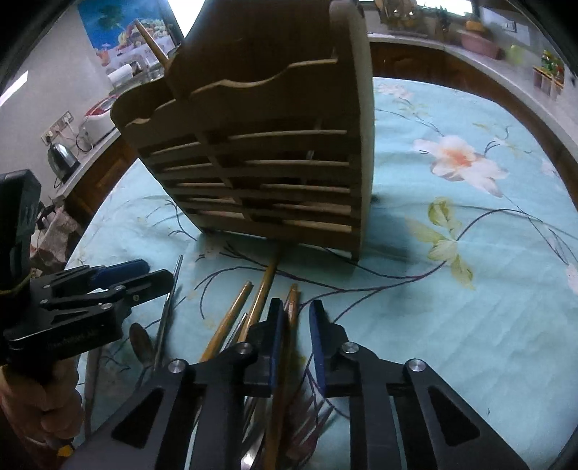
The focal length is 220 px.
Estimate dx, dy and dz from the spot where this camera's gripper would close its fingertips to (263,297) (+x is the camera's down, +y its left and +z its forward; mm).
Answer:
(-6, 19, 4)

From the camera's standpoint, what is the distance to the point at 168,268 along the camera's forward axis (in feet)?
0.551

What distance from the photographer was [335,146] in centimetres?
7.5

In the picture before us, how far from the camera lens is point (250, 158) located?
9.5 cm

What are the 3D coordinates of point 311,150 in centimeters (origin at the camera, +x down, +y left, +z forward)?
(-3.8, -0.7, 8.1)

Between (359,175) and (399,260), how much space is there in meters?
0.069

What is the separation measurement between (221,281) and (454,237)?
0.166 m

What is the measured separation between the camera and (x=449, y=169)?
0.155 metres

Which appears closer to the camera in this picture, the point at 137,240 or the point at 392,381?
the point at 392,381

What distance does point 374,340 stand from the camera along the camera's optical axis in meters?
0.106

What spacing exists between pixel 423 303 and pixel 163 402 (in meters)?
0.131

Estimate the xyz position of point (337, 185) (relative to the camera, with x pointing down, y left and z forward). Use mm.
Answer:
(-27, -20, 94)

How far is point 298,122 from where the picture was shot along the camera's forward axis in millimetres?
70

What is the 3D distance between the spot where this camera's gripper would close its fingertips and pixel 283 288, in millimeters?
15

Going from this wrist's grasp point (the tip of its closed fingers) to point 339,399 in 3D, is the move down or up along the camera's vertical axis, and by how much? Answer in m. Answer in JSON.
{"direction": "down", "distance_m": 0.041}

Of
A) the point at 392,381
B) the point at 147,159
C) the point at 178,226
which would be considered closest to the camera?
the point at 392,381

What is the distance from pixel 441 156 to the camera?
166 mm

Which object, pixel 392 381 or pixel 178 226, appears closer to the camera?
pixel 392 381

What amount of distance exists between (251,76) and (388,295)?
0.479 feet

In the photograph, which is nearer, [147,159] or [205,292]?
[147,159]

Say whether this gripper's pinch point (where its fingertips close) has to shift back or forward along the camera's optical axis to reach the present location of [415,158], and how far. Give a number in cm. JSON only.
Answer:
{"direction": "forward", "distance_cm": 4.1}

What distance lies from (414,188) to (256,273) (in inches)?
5.38

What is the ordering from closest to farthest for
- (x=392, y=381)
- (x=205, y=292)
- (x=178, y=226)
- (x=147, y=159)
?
1. (x=392, y=381)
2. (x=147, y=159)
3. (x=205, y=292)
4. (x=178, y=226)

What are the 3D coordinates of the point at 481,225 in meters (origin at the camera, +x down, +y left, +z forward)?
(-0.017, -0.140, 0.121)

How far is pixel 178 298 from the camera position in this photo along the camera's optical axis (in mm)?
149

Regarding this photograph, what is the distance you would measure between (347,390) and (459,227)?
13.3 centimetres

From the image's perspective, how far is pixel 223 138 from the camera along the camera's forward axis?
8.7 centimetres
